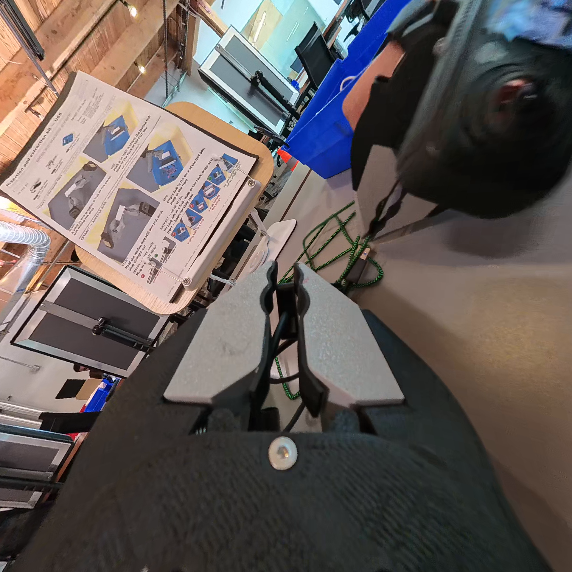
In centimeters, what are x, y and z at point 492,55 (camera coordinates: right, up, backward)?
(5.4, 6.0, -6.3)

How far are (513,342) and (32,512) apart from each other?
2999 mm

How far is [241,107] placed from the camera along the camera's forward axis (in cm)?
81.3

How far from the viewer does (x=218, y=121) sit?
0.426 metres

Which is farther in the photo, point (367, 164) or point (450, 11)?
point (367, 164)

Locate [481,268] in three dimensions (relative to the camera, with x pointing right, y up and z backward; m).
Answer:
(0.127, 0.012, -0.156)

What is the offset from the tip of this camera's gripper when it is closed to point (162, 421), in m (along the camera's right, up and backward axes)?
(-0.030, -0.048, 0.094)

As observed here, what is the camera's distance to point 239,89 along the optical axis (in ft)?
2.668

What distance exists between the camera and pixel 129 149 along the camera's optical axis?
1.406 ft

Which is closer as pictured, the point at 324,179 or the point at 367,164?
the point at 367,164

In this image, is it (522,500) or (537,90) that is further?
(522,500)

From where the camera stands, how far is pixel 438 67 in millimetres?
72

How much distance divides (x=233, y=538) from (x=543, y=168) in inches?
4.26

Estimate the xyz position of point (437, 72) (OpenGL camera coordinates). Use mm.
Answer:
(45, 63, -71)

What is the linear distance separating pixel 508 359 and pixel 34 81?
484.2 cm

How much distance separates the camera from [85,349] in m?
0.719

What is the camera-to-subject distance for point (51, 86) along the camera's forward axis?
2817mm

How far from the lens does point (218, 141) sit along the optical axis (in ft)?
1.374

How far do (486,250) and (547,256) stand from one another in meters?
0.030

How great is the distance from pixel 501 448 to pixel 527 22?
6.05 inches

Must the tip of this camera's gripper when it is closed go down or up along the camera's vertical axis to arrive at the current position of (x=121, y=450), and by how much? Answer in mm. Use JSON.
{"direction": "down", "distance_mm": 52}

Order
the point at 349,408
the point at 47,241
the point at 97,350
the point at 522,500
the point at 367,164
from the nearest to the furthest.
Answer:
the point at 349,408, the point at 522,500, the point at 367,164, the point at 97,350, the point at 47,241

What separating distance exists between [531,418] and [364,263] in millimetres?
157

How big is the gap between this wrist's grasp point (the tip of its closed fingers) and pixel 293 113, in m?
0.961

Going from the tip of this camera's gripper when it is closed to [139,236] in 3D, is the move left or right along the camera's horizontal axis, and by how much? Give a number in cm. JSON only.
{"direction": "left", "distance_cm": 25.1}

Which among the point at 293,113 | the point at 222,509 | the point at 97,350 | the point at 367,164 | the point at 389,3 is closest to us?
the point at 222,509

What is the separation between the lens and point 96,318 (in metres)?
0.721
